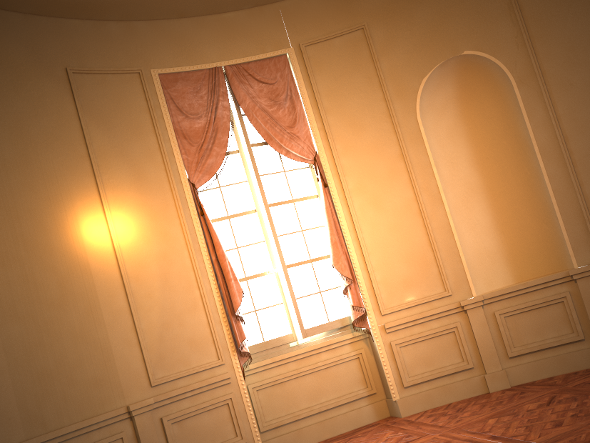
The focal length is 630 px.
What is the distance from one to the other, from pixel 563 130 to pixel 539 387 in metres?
2.29

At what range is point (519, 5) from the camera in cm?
585

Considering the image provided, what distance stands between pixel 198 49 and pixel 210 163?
1.16 m

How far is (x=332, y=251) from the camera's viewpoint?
237 inches

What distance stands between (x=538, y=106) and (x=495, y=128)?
0.63 meters

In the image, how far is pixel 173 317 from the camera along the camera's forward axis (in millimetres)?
5460

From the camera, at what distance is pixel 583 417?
4.02 m

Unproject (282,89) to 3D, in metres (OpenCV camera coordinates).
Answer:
(-0.12, -1.28, 6.30)

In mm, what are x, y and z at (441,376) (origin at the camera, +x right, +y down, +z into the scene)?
(1382, 1458, 5860)

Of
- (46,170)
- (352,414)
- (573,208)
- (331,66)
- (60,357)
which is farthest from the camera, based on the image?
(331,66)

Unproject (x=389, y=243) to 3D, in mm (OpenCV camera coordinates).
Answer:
(913, 211, 6104)

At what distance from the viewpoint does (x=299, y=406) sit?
5916 millimetres

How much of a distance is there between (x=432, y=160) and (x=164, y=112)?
8.45 feet

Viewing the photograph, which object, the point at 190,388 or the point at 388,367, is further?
the point at 388,367

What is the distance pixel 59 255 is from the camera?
16.4 ft

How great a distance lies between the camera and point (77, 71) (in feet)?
18.5

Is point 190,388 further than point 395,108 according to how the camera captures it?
No

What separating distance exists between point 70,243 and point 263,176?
1.97m

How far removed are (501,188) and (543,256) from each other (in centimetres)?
79

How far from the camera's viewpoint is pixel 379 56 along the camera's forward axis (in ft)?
20.8

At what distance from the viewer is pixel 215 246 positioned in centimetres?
571

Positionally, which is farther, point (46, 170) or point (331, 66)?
point (331, 66)

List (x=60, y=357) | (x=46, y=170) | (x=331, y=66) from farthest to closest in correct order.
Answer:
(x=331, y=66) > (x=46, y=170) > (x=60, y=357)
